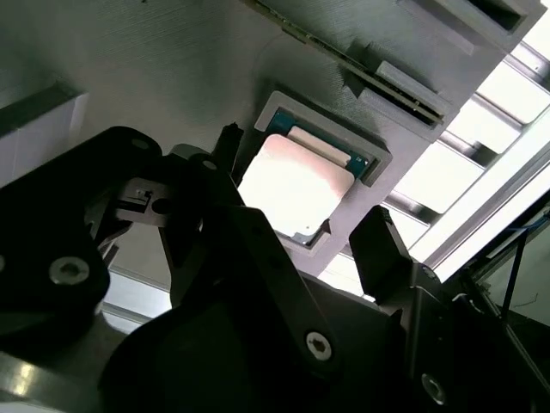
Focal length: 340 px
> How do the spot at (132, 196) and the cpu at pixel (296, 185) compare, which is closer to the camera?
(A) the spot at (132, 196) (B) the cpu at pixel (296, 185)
A
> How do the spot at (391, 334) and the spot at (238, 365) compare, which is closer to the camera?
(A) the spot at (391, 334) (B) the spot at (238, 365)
B
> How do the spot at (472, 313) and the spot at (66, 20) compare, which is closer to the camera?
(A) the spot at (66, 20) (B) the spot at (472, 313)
B
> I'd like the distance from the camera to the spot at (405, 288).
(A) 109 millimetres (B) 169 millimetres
A
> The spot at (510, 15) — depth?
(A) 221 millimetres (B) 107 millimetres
B
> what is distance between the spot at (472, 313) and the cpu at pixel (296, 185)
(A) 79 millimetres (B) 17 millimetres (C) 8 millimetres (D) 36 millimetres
A
